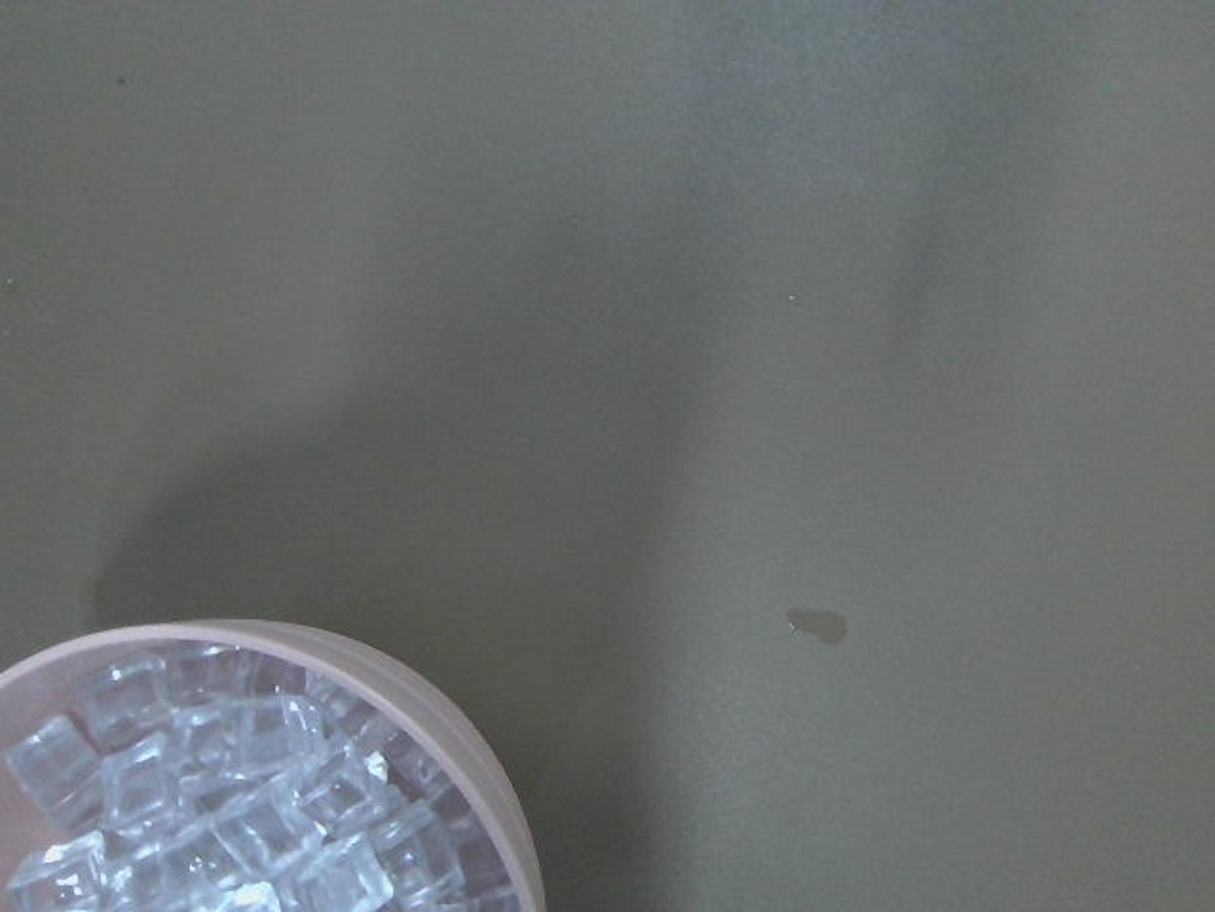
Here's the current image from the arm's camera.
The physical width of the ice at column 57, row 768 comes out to 3.4 cm.
